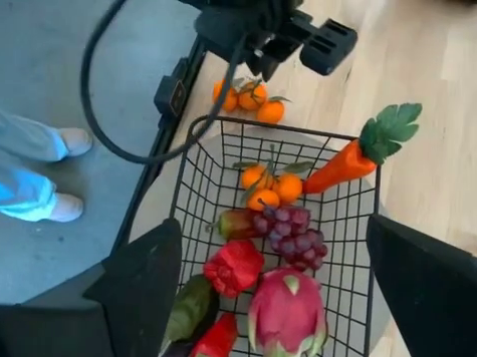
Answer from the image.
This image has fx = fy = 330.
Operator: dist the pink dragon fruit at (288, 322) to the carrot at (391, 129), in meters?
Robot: 0.227 meters
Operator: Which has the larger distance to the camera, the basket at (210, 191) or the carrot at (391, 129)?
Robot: the basket
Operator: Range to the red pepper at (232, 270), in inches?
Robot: 15.1 inches
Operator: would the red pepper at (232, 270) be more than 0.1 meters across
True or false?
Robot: false
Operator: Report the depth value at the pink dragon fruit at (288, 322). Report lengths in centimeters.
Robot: 34.4 centimeters
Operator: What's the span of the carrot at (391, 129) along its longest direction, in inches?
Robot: 5.9 inches
